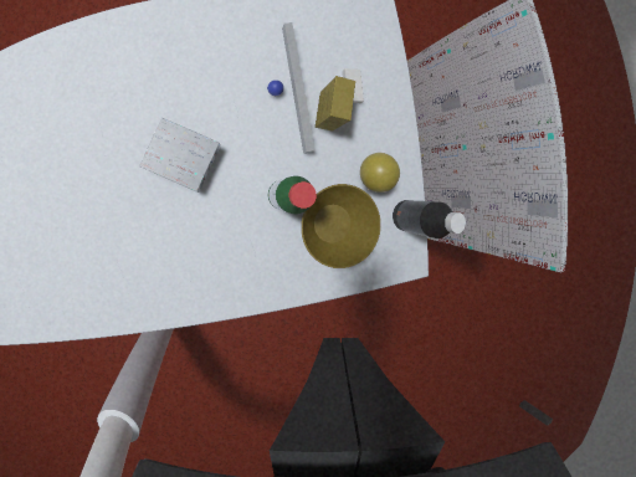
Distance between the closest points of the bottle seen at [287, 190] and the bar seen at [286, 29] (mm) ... 50 mm
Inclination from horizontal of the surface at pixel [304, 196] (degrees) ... 0°
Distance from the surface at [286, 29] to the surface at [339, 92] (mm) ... 161 mm
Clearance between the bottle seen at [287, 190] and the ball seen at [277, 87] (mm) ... 135 mm
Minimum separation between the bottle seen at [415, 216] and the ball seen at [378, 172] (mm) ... 42 mm
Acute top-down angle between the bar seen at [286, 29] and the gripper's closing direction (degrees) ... 79°
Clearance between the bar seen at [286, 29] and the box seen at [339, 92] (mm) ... 12 mm
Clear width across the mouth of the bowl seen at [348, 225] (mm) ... 124 mm
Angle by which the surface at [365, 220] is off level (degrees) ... 57°
